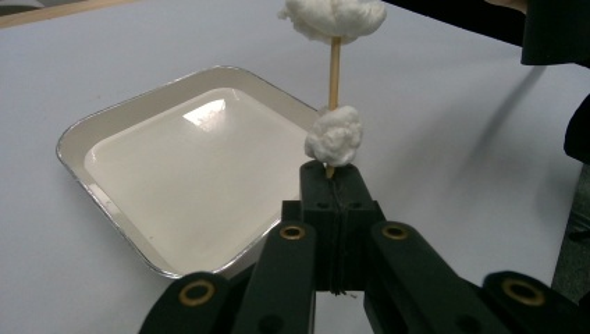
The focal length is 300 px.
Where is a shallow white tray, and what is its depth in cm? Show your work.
Position in the image: (105, 125)
Endpoints: (120, 229), (283, 92)
Size in pixels = √((283 - 120)² + (229 - 92)²) = 213 px
Actual size ≈ 15.0 cm
Depth = focal length · actual size / size in pixels = 300 · 15.0 / 213 = 21.1 cm
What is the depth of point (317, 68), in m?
0.312
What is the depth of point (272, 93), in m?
0.248
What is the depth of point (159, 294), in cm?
14.8
